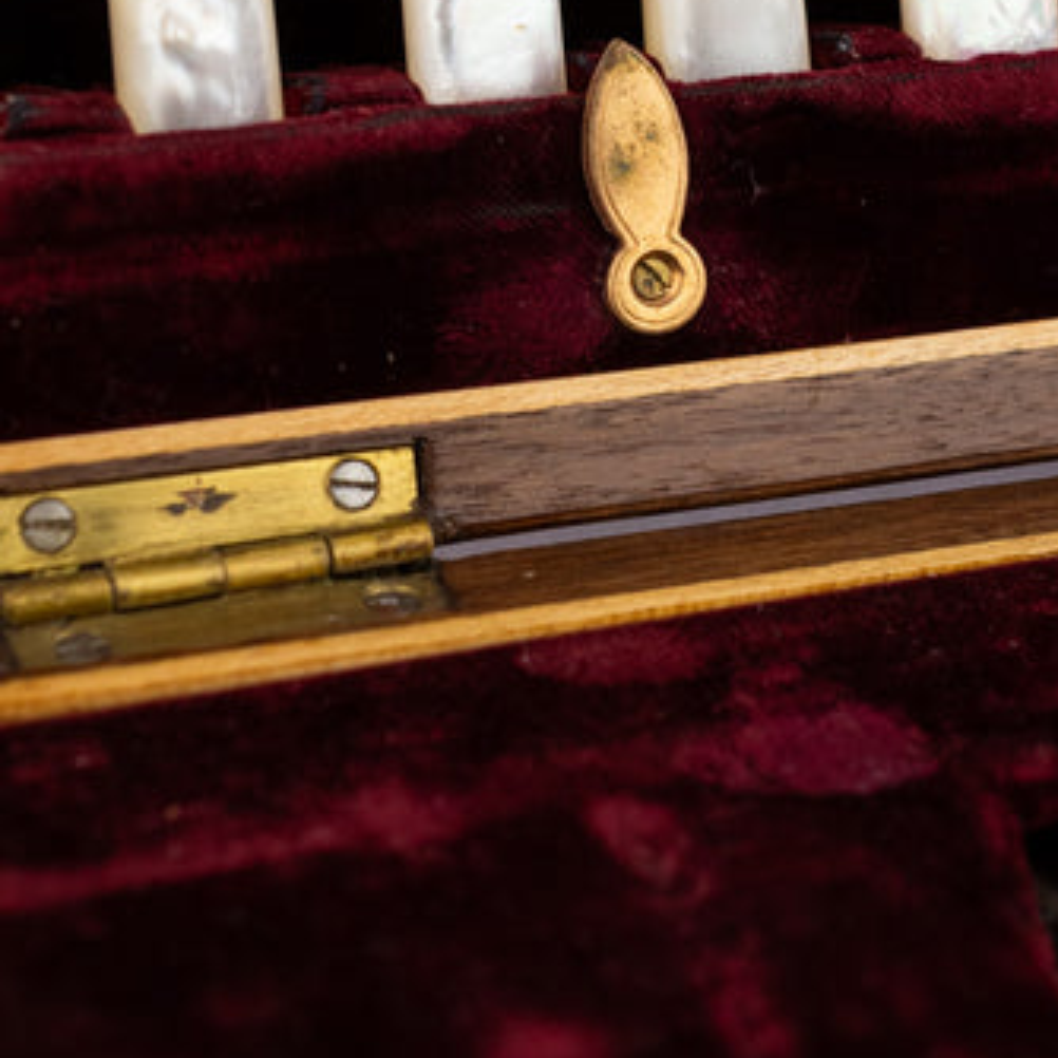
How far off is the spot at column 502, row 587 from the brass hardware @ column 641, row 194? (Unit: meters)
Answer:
The distance is about 0.040 meters.
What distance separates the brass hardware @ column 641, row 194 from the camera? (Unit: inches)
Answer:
11.8 inches or so.
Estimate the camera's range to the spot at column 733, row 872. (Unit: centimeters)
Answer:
Roughly 25.6 centimeters from the viewpoint.
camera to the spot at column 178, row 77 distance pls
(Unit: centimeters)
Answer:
It's 30.8 centimeters away.
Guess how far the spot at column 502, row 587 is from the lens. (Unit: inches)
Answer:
I'd say 11.6 inches.
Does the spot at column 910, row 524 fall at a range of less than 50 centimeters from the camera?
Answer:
yes
